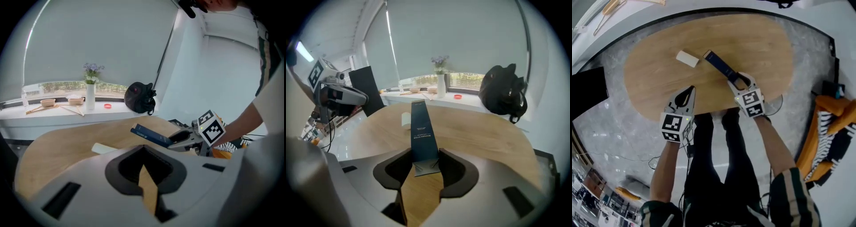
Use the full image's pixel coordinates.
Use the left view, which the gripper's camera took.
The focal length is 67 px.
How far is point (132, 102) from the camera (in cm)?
71.1
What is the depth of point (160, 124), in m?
0.536
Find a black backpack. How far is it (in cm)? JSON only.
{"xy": [139, 98], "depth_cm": 68.5}
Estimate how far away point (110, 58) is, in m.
0.538
